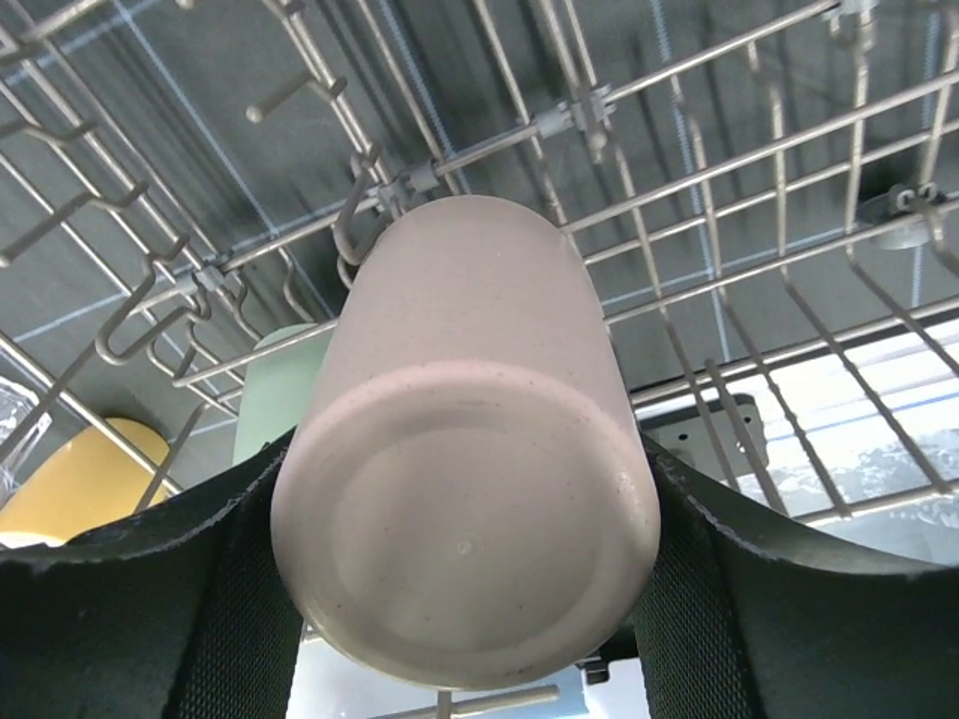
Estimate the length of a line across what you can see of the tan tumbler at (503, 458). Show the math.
Actual size ≈ 6.3 cm
Edges: (317, 386), (659, 519)
Size in the image = √((659 − 317)² + (519 − 386)²) = 367 px
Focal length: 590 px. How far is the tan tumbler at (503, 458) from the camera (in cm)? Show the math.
Distance from the camera = focal length × actual size / size in the image = 590 × 6.3 / 367 = 10.1 cm
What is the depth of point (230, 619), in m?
0.09
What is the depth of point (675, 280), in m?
0.32
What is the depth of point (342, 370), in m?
0.10
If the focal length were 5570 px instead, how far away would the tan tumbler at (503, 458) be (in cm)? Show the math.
Distance from the camera = focal length × actual size / size in the image = 5570 × 6.3 / 367 = 95.6 cm
